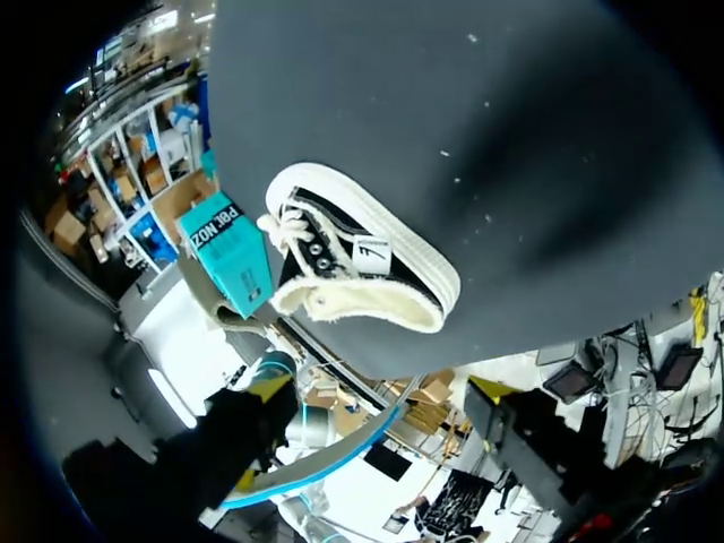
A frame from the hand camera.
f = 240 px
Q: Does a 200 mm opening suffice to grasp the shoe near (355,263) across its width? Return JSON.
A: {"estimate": true}
